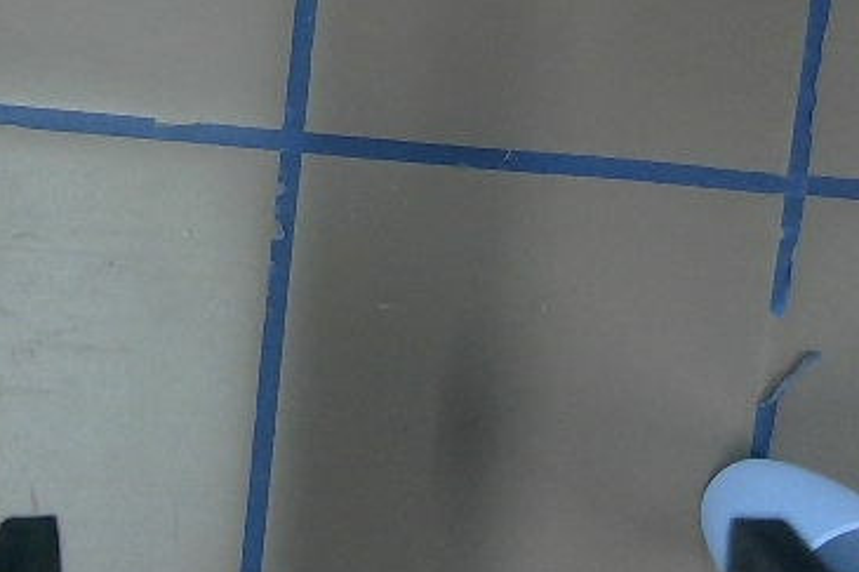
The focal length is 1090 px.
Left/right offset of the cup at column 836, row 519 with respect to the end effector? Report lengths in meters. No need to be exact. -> Right by 0.20 m
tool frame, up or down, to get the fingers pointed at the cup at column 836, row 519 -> Down
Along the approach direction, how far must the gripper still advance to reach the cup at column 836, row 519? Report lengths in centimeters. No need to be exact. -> 26 cm
